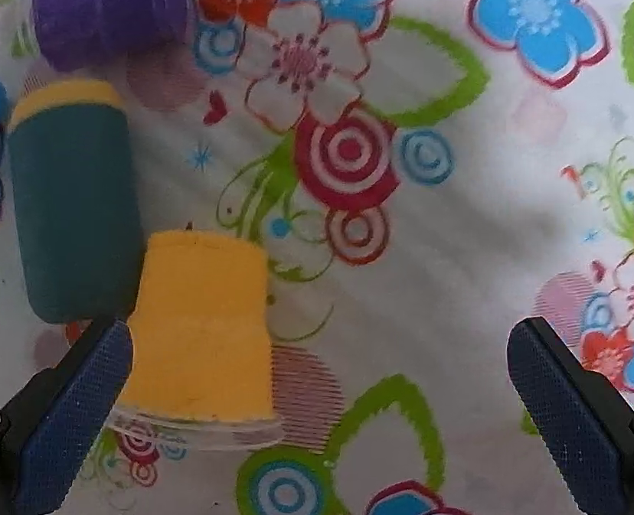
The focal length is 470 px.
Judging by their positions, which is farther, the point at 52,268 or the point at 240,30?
the point at 240,30

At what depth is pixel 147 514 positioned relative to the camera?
0.231 metres

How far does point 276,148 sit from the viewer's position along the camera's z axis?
0.226 metres

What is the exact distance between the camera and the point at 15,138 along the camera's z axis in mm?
192

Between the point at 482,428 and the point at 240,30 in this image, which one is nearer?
the point at 482,428

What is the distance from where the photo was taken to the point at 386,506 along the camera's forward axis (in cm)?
21.1

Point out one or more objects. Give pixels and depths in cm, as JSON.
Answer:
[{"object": "orange cup", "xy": [200, 331], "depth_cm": 18.3}]

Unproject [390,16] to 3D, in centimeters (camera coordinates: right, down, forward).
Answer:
(3.8, -12.4, 22.0)

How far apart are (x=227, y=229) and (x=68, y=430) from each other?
0.155m

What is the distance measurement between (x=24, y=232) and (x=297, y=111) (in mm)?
148

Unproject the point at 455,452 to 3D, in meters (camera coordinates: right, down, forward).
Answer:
(0.065, 0.096, 0.207)

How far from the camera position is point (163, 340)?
18.1 cm

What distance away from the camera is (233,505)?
8.79 inches

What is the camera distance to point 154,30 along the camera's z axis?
0.681ft

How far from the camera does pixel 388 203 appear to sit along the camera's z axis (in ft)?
0.711

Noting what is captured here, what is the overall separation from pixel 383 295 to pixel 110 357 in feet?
0.449

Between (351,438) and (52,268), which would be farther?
(351,438)

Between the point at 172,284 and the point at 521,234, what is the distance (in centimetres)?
15.7
